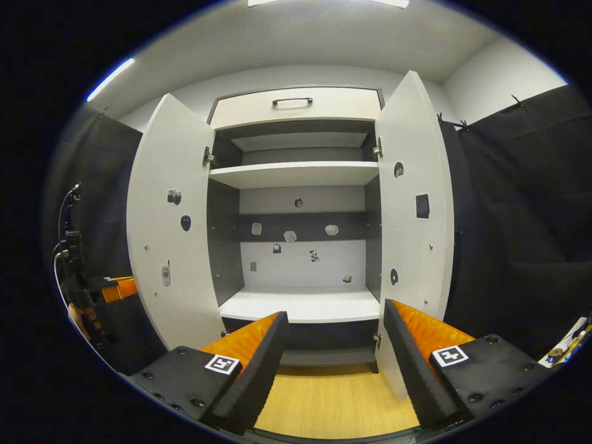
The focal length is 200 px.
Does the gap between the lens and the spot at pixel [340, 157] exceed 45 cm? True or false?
true
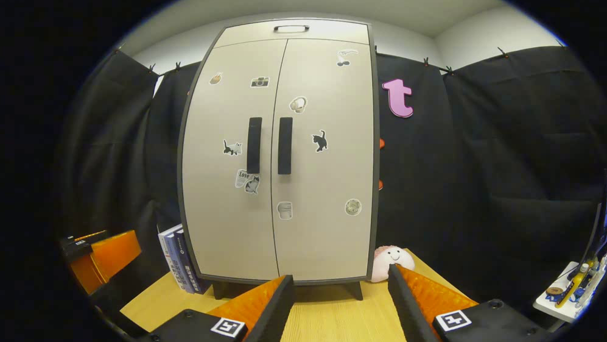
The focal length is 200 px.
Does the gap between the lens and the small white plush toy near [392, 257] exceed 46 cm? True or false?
true
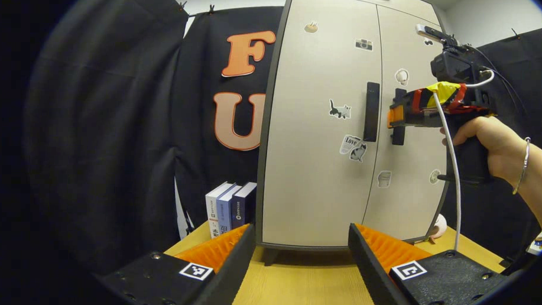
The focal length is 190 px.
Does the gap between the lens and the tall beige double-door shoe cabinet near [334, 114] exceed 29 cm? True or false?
true
